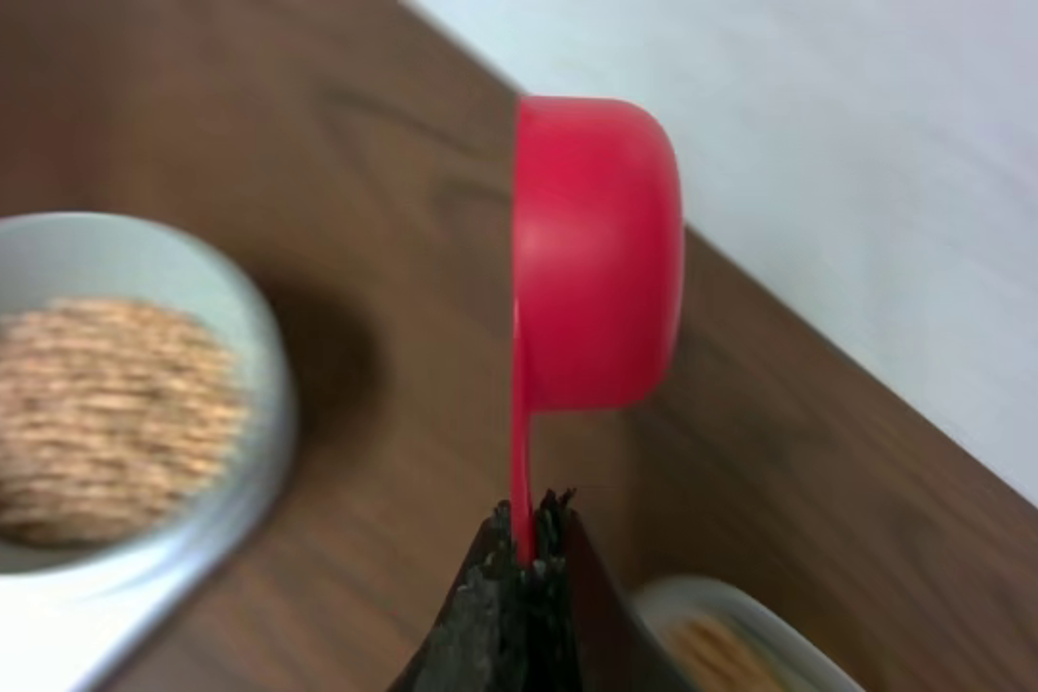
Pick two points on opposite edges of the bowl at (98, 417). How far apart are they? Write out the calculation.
True size ≈ 13.2 cm
Edge pixels: (98, 214), (98, 589)
Size in pixels = 589 − 214 = 375 px
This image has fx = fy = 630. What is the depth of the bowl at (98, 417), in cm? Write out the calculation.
Distance = focal length × true size ÷ size in pixels = 630 × 13.2 ÷ 375 = 22.2 cm
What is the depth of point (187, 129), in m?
0.340
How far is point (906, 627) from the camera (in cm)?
34.3
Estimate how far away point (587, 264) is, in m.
0.094
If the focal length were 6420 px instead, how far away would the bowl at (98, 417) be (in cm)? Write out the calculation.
Distance = focal length × true size ÷ size in pixels = 6420 × 13.2 ÷ 375 = 226.0 cm
